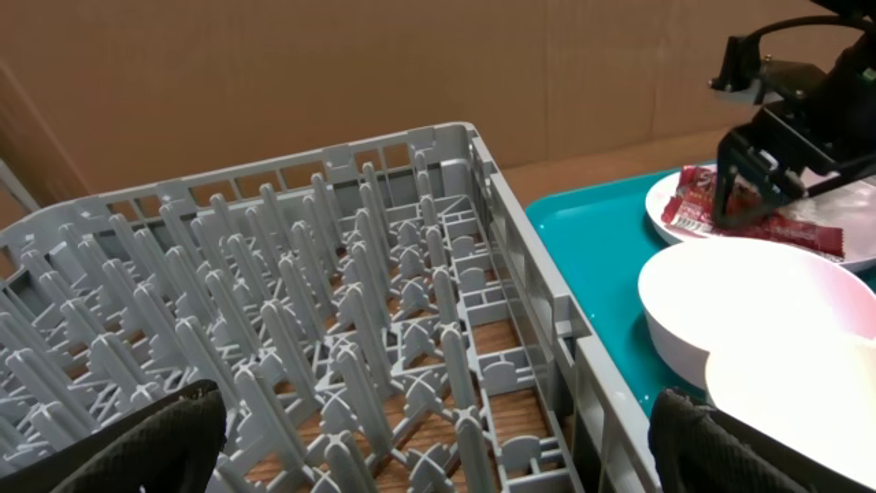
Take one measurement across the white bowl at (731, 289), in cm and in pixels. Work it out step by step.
True size ≈ 12.1 cm
Opposite edges: (650, 328), (847, 270)
Size in the image = √((847 - 650)² + (328 - 270)²) = 205 px
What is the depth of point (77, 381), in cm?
34.8
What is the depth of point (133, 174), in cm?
57.6
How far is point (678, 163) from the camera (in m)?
0.541
